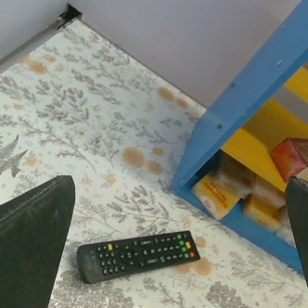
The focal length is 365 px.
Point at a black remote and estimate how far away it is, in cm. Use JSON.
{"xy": [138, 255], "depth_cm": 47.6}
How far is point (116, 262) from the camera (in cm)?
45.2
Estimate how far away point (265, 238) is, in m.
0.638
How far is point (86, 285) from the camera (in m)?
0.439
